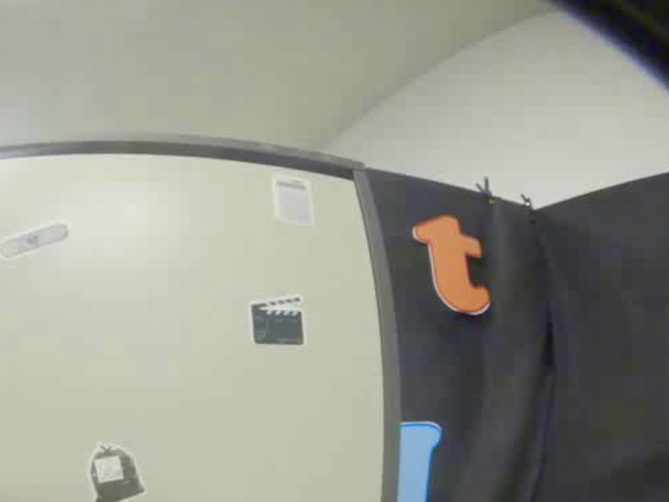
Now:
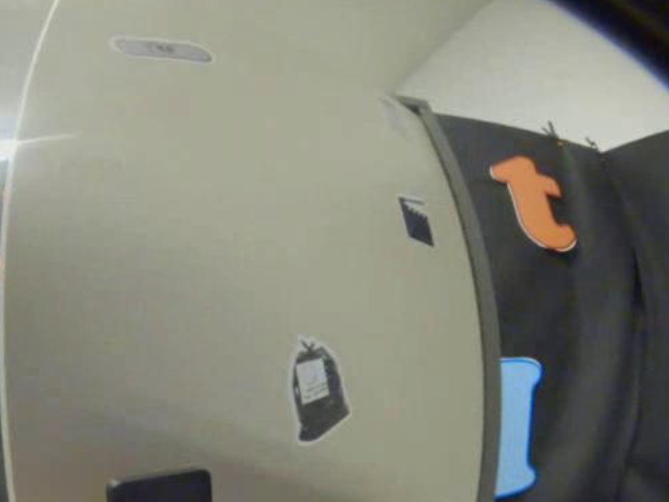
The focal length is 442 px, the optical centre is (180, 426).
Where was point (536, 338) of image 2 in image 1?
[433, 399]
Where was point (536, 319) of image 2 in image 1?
[442, 381]
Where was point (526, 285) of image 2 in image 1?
[436, 347]
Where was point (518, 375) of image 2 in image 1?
[417, 438]
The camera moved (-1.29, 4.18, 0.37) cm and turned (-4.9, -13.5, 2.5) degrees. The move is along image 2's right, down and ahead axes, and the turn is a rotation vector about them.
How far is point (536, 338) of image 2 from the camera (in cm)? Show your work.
Match in image 1: (433, 399)
Lens distortion: too large to triangulate
Estimated depth ≈ 59.0 cm
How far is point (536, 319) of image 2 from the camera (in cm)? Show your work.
Match in image 1: (442, 381)
Lens distortion: too large to triangulate
Estimated depth ≈ 58.4 cm
